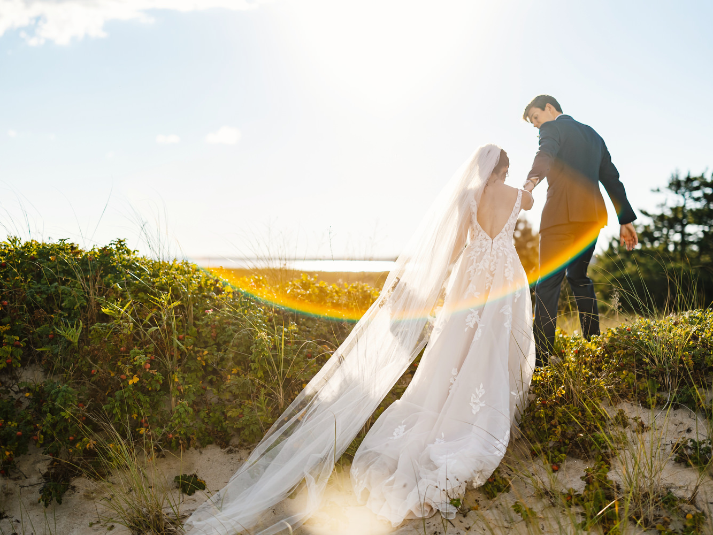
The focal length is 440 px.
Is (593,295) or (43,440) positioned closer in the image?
(43,440)

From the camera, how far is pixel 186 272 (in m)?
4.84

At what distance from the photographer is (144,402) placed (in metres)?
3.59

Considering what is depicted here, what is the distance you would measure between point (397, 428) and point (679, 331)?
2.65m

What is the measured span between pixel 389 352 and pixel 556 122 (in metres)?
3.12

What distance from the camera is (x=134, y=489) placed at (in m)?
2.98

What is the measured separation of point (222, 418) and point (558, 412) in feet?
9.12

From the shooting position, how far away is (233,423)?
12.7 ft

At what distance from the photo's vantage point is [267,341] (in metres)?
4.06

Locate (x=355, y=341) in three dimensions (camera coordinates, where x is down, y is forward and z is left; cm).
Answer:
(61, 364, 0)

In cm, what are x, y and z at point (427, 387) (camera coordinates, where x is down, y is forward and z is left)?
(96, 352, -57)

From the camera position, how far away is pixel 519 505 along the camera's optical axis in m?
2.72

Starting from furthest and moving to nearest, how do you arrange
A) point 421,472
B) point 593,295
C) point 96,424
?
1. point 593,295
2. point 96,424
3. point 421,472

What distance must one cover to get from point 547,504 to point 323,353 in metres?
2.14

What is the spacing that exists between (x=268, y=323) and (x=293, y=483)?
1.88m

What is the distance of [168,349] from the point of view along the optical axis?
156 inches

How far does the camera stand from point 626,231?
4958mm

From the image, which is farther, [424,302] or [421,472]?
[424,302]

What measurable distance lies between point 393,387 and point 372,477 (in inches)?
48.4

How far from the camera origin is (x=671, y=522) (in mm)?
2566

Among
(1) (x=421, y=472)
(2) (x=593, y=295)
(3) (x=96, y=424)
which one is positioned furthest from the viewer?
(2) (x=593, y=295)

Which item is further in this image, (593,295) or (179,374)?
(593,295)

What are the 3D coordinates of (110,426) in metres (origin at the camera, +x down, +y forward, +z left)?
(1.27, 3.50, 1.96)
